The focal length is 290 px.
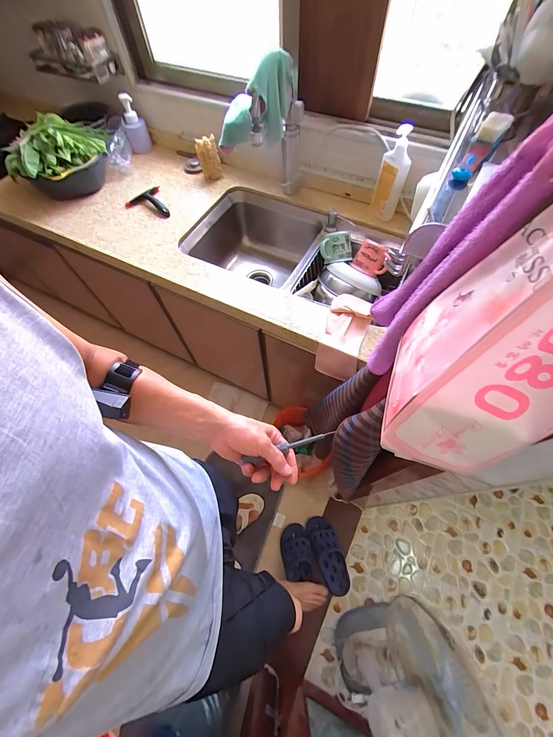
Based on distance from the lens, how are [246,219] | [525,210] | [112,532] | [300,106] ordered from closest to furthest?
[525,210] < [112,532] < [300,106] < [246,219]

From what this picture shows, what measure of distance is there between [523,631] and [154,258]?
5.997ft

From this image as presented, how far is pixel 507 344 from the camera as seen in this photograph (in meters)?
0.175

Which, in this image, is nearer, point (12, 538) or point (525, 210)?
point (12, 538)

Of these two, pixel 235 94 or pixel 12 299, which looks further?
pixel 235 94

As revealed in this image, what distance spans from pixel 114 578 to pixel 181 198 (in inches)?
44.29

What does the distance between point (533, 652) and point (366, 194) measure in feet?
5.542

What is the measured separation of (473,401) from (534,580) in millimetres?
1466

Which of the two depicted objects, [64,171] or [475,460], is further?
[64,171]

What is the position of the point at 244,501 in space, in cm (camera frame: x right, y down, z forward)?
(-13.4, 55.9, 123.1)

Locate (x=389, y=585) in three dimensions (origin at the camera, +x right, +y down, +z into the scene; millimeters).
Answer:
(430, 828, 1113)

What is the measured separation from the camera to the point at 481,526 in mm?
1209

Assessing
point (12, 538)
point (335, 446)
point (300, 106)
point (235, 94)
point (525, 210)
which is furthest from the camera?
point (235, 94)

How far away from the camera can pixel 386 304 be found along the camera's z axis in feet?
1.502

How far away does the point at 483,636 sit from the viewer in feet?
3.477

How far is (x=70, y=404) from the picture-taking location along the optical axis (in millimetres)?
252

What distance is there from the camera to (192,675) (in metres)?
0.407

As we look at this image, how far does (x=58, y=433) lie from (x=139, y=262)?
2.682 feet

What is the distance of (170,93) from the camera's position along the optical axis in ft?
3.419

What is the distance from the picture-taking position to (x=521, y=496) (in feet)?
4.074

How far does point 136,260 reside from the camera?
908mm

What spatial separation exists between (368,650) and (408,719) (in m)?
0.348

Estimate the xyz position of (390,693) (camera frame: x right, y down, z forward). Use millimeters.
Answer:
(281, 800, 718)
